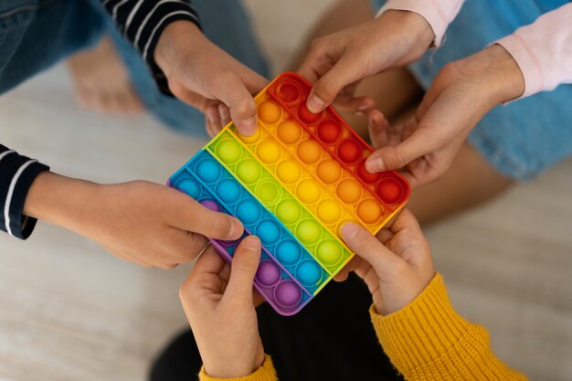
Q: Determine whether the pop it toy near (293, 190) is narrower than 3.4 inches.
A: No.
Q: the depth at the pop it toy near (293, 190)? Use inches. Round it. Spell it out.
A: Twenty-four inches.
